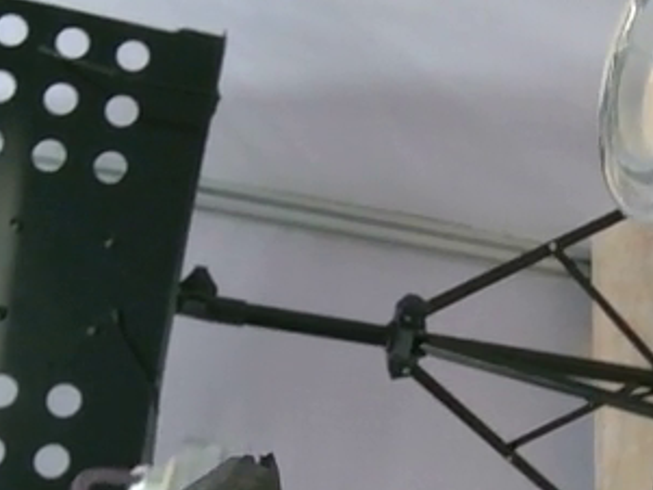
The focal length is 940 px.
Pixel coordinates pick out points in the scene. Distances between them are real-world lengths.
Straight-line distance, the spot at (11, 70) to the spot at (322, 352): 42.7 cm.
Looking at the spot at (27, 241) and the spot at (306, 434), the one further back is the spot at (306, 434).
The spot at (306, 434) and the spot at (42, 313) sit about 35.7 cm from each other.
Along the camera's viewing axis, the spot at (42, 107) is 72.8 cm out.
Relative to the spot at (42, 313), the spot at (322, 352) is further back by 31.5 cm.
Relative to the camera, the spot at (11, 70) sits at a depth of 73.2 cm.
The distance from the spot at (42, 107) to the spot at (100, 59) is 5.4 cm.
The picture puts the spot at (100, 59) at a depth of 73.6 cm.
